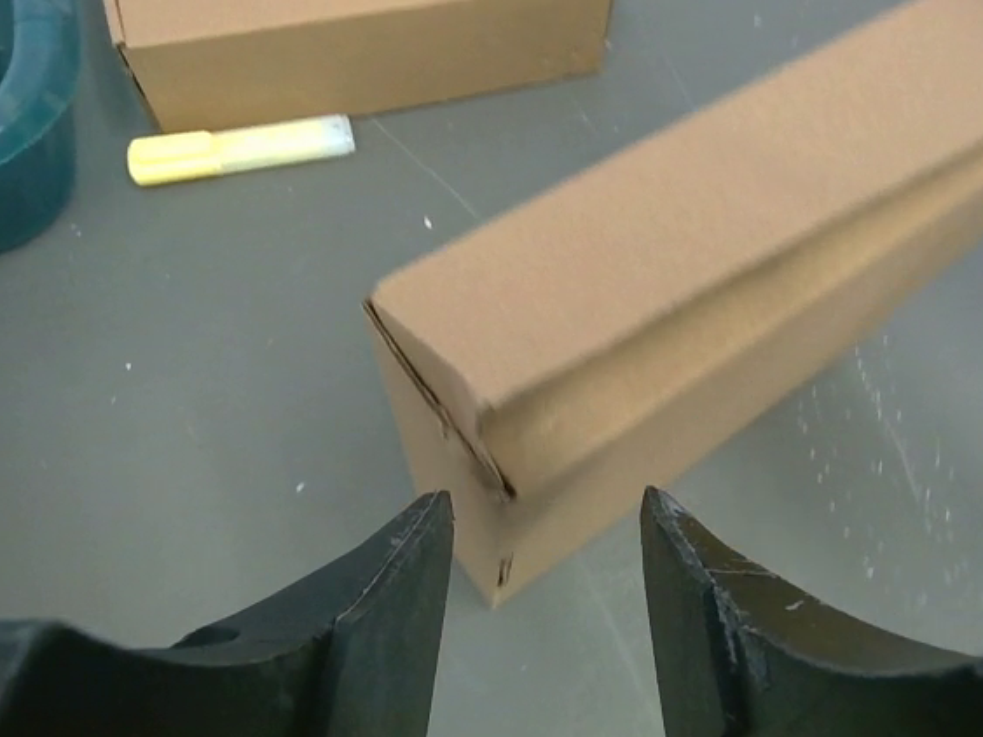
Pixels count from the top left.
Query: Is the box at <213, 61> to the gripper's left or to its right?
Result: Left
Query: From the wrist camera, does the yellow marker at <191, 156> show up left or right of the gripper?
Result: Left
Query: Moving forward 0.58 meters along where it's aimed, does the hand stay short of the yellow marker at <191, 156>? True or false?
Result: False
